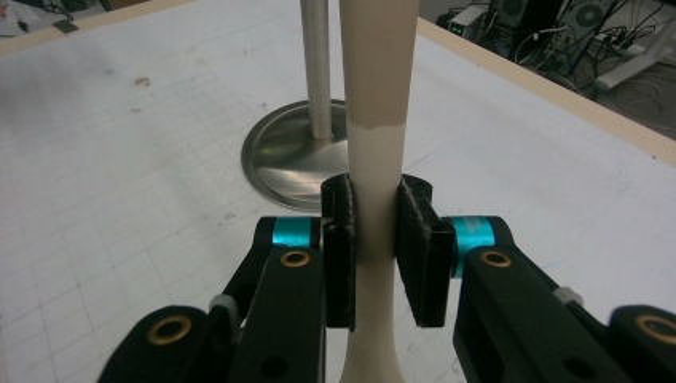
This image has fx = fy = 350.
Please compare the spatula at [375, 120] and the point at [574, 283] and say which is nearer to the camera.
spatula at [375, 120]
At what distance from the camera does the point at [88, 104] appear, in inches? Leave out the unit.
14.8
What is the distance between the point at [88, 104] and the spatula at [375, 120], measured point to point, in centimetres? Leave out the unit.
41.6
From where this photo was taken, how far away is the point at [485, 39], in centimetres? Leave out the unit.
159.0
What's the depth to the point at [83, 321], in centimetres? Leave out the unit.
22.7
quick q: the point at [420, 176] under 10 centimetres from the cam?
No.
